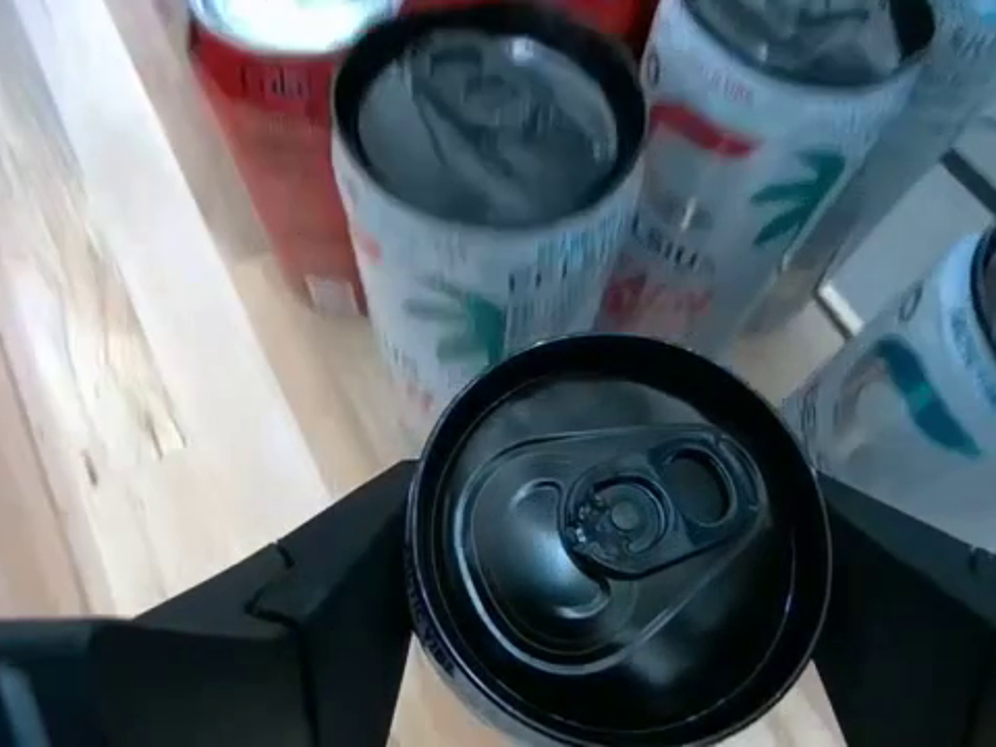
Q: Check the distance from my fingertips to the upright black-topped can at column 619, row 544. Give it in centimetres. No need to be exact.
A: Roughly 2 cm.
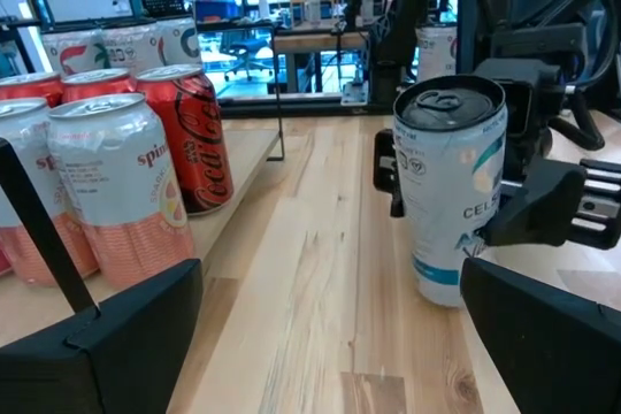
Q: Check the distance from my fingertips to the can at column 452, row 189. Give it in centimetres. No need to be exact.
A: Roughly 14 cm.
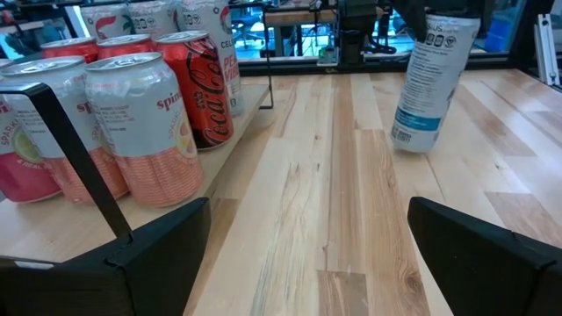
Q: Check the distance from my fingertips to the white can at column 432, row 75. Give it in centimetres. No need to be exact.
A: Roughly 28 cm.
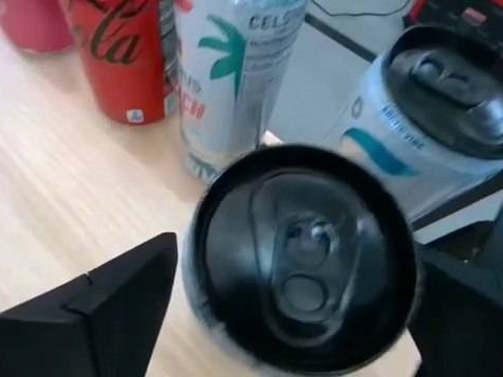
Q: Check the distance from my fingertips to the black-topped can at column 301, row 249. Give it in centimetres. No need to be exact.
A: Roughly 3 cm.
